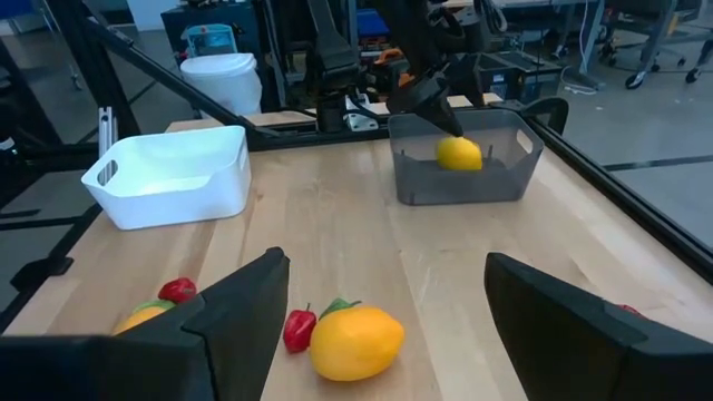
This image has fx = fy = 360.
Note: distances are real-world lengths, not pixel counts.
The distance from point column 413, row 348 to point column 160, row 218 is 0.37 meters.
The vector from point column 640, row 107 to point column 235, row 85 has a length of 3.01 meters.
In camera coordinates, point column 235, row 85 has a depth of 2.25 meters.
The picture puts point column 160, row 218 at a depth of 0.49 meters.
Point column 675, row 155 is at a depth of 2.20 meters.
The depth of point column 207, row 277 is 0.41 meters.
